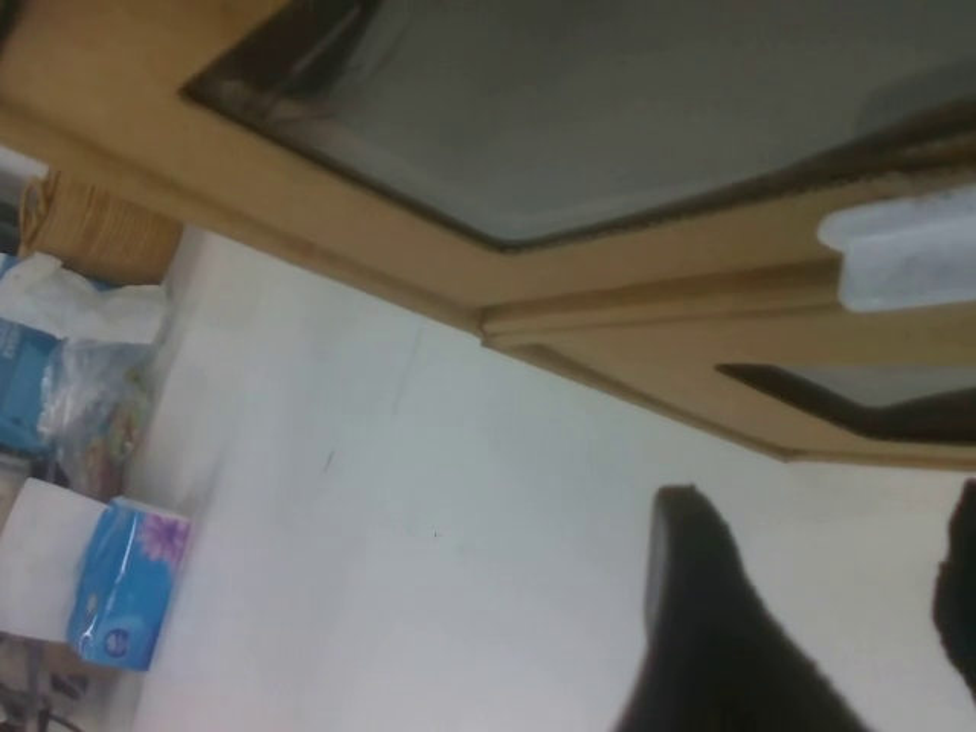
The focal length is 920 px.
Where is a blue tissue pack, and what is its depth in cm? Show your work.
Pixel: (133, 555)
Endpoints: (101, 663), (148, 507)
Size in the image = √((148 - 101)² + (663 - 507)²) = 163 px
Actual size ≈ 13.8 cm
Depth = focal length · actual size / size in the image = 920 · 13.8 / 163 = 77.9 cm
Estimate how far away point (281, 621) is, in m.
0.659
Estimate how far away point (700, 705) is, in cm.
6.7
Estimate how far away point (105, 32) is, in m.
0.150
